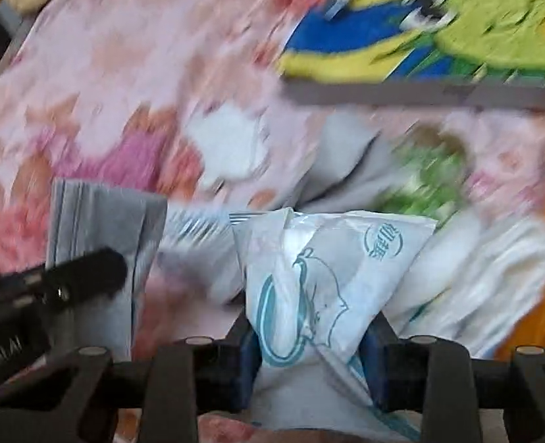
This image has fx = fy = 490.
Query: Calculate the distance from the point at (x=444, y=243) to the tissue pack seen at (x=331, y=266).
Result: ~8.2 cm
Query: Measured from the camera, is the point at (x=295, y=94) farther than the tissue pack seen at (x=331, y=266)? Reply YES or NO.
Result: YES
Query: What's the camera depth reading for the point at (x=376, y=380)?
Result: ~10.4 cm
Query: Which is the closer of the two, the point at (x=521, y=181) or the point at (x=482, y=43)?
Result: The point at (x=521, y=181)
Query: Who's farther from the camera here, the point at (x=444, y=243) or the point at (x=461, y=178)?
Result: The point at (x=461, y=178)
